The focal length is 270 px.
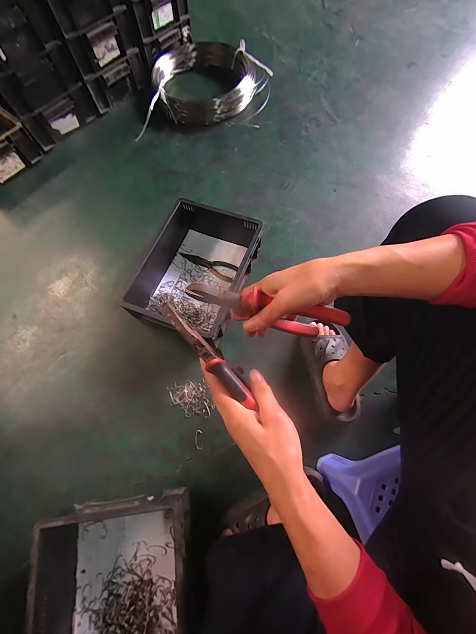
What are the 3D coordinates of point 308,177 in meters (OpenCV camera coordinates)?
(0.229, -0.452, 0.876)

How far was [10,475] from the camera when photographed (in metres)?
0.61

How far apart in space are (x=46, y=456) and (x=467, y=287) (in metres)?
0.82

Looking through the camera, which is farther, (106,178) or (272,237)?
(106,178)

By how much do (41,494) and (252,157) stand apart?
111.2cm

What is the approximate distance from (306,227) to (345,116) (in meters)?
0.53

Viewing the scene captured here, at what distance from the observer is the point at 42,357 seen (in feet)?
2.31

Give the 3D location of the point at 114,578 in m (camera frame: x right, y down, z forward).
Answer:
(-0.242, 0.512, 0.529)

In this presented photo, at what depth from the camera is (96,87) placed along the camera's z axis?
0.95 metres

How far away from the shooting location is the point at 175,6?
3.243 ft

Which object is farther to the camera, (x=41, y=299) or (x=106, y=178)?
(x=106, y=178)

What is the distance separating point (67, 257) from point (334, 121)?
103.3 cm

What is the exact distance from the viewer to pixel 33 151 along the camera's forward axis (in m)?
0.92

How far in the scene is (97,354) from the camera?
0.70 metres

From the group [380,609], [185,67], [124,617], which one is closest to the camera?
[380,609]

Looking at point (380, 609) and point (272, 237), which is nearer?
point (380, 609)

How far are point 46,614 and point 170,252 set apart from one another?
76.8 centimetres

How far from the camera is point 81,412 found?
651 millimetres

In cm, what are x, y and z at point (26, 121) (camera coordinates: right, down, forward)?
(-67.8, -62.9, 87.0)

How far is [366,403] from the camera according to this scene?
632 millimetres

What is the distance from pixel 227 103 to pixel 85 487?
4.167 ft

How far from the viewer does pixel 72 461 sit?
0.61m

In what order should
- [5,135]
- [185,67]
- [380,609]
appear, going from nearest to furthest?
[380,609]
[5,135]
[185,67]
